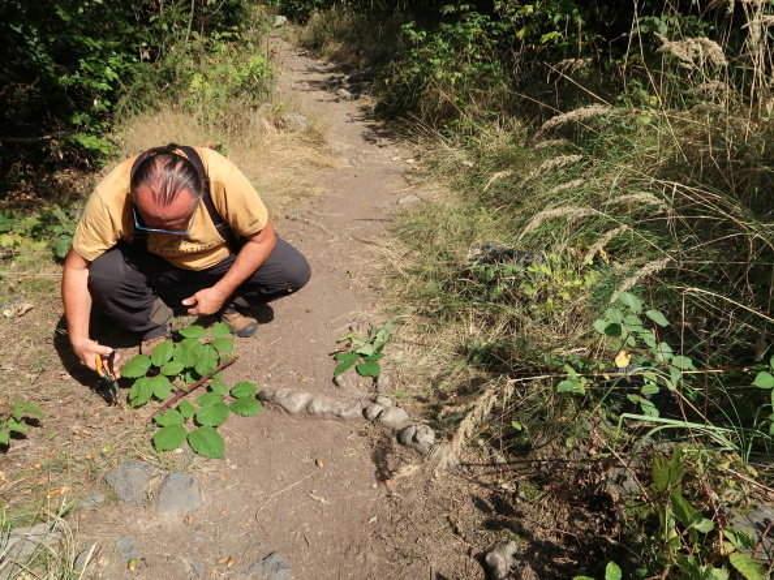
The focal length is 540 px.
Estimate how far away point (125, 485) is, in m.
2.201
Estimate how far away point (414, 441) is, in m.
2.439
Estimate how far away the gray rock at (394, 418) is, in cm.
255.5
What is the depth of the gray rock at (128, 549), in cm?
197.3
